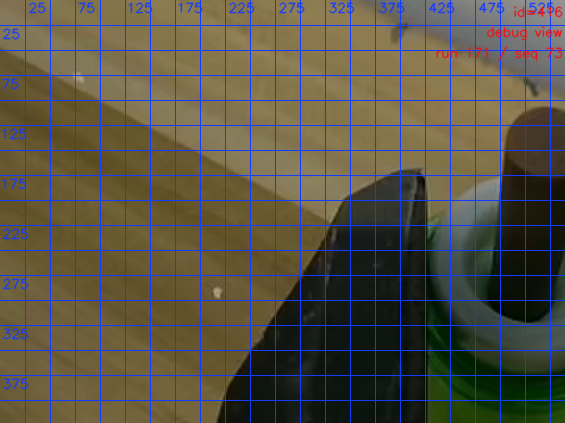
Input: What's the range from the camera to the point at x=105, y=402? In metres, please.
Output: Roughly 0.139 metres.
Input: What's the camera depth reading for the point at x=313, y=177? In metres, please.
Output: Roughly 0.157 metres.
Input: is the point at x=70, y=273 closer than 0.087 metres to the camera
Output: No.
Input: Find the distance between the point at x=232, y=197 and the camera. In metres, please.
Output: Roughly 0.155 metres.
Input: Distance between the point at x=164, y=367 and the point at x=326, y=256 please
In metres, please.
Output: Roughly 0.071 metres.
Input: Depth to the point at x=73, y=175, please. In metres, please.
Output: Roughly 0.159 metres.
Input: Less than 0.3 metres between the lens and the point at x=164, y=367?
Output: Yes.
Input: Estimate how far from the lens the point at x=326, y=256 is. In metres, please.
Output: Roughly 0.077 metres.
